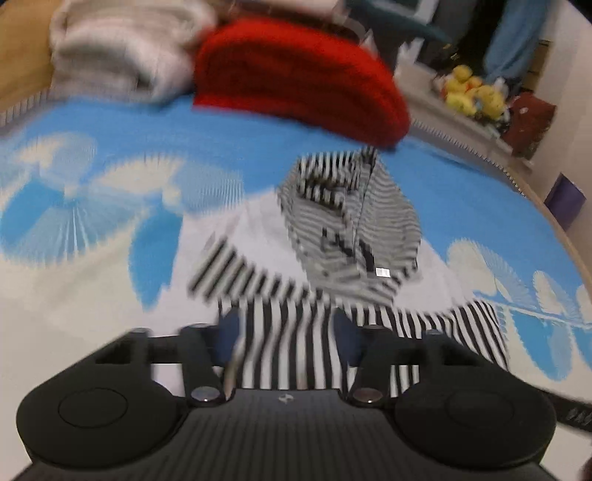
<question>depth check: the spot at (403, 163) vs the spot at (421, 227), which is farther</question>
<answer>The spot at (403, 163).</answer>
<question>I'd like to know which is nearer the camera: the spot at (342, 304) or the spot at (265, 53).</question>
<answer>The spot at (342, 304).</answer>
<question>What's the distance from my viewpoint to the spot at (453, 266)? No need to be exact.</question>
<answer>41 cm.</answer>
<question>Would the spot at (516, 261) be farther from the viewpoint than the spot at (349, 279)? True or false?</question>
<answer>True.</answer>
